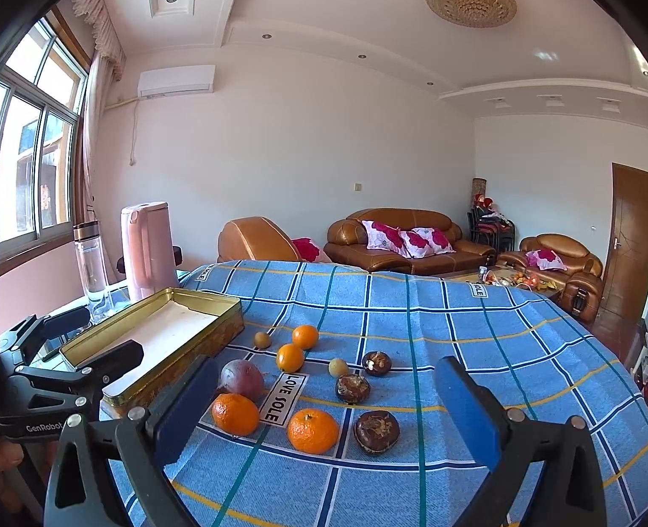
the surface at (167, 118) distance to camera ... 1.96 m
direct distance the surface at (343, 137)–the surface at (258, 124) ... 1.00 m
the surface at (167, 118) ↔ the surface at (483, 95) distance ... 4.14 m
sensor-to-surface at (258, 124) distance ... 2.39 m
